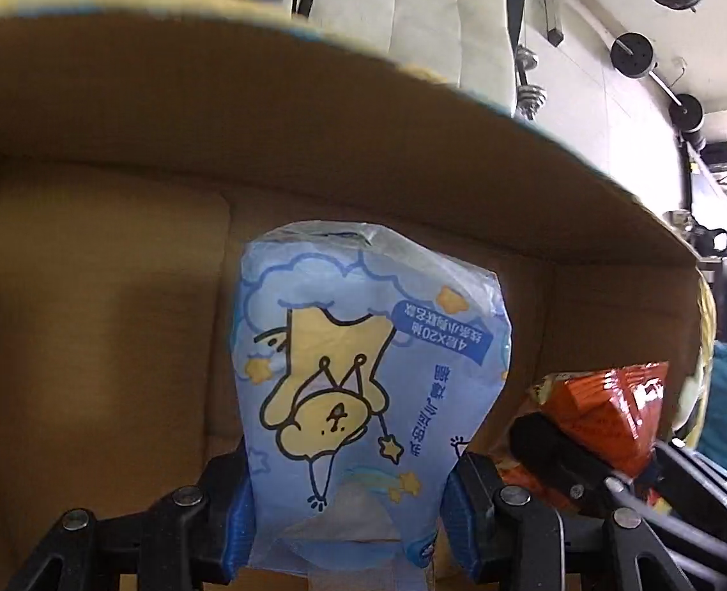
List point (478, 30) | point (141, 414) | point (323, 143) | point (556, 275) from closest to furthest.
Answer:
point (323, 143) < point (141, 414) < point (556, 275) < point (478, 30)

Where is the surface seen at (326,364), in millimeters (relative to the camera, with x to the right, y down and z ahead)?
(-8, 14, 81)

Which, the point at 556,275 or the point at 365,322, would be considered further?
the point at 556,275

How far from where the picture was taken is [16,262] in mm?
121

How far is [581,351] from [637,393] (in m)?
0.104

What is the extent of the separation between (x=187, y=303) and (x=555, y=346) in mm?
213

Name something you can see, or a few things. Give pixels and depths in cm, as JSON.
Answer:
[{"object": "light-blue cartoon packet", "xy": [358, 370], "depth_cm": 8.3}]

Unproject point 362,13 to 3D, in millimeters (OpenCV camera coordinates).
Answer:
(4, -451, 509)

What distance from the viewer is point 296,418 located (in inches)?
3.17

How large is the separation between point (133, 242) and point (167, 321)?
37 mm

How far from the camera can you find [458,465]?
91 mm

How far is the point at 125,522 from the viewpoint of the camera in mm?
62

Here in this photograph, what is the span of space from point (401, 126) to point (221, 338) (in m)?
0.117

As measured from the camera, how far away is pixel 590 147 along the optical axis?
139.4cm

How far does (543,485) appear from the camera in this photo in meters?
0.119

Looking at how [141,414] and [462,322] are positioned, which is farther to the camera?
[141,414]

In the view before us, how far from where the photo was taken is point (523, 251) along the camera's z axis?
0.704 feet

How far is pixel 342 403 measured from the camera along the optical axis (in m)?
0.083
